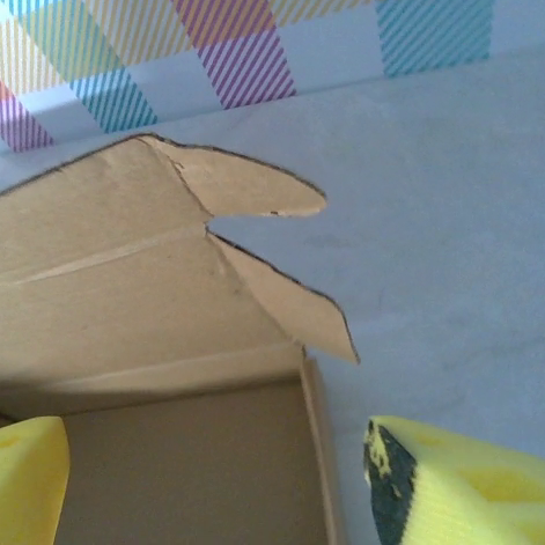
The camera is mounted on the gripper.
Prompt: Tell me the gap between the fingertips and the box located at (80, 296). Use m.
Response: about 0.129 m

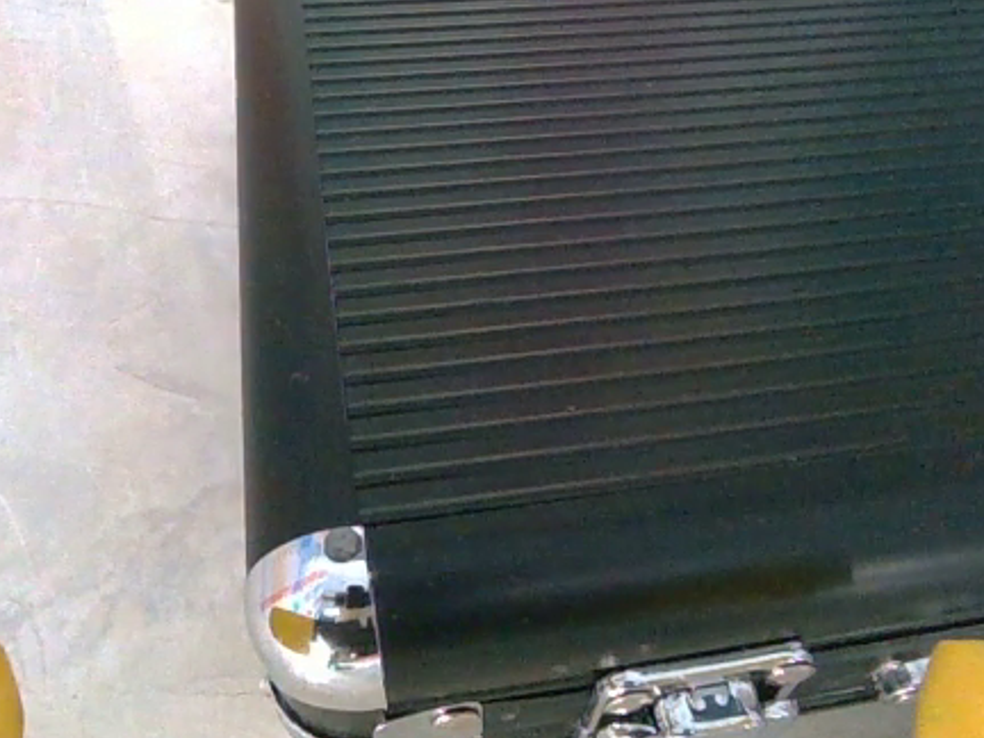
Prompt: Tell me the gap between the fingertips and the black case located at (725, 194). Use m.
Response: about 0.081 m

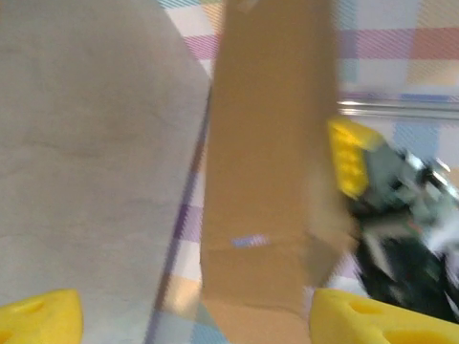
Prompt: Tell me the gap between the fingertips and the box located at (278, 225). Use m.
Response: about 0.199 m

